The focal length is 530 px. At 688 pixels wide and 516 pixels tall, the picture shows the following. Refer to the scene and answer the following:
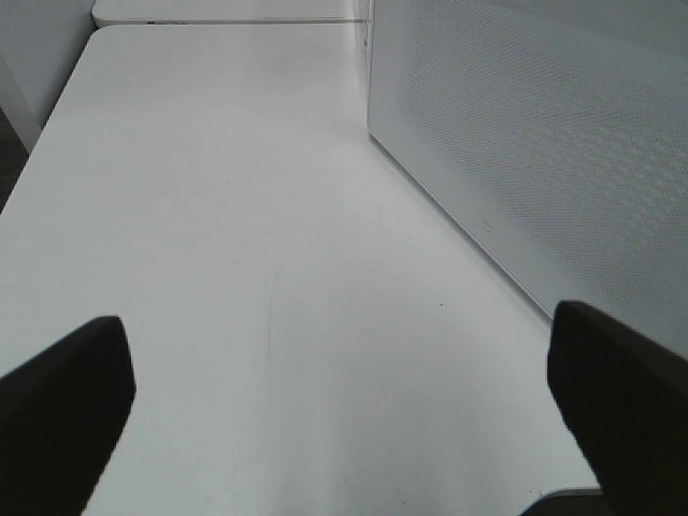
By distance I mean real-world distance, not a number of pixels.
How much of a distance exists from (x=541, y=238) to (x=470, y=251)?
0.085 m

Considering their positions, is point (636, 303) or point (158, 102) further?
point (158, 102)

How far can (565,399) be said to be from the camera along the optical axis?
0.116m

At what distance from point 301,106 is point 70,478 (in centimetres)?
52.5

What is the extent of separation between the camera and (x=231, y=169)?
1.711 ft

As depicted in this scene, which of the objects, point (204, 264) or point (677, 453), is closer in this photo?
point (677, 453)

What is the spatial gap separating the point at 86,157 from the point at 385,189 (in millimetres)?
298

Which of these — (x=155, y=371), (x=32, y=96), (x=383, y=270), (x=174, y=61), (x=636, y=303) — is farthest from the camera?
(x=174, y=61)

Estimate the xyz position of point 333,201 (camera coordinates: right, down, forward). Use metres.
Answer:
(-0.008, -0.031, 0.495)

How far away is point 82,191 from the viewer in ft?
1.639

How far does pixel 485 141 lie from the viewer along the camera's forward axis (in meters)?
0.390

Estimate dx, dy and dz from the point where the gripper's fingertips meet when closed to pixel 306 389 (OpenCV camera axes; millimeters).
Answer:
(-25, 78, 254)

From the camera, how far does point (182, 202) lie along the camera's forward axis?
0.492 m

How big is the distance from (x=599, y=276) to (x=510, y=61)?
0.149 m

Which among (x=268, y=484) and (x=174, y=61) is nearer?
(x=268, y=484)

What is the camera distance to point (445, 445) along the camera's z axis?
35.1 cm

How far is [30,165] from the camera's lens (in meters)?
0.522

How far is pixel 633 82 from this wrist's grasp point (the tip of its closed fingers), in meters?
0.238

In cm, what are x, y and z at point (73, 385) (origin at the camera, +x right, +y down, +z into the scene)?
(-4.9, 2.7, 9.8)

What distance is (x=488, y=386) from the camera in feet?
1.241

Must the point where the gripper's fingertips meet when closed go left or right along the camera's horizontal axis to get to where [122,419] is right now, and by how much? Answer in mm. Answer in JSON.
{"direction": "left", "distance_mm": 48}

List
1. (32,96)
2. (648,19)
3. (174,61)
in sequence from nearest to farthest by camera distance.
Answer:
(648,19)
(32,96)
(174,61)

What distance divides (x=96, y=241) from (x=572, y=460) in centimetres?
40.4

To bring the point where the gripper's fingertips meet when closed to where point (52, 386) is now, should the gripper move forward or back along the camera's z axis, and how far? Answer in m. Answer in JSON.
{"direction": "back", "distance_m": 0.029}

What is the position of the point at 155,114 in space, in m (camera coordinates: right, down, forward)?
(-0.201, -0.130, 0.576)

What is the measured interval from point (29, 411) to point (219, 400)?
0.299 meters

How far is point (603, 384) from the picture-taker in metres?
0.101
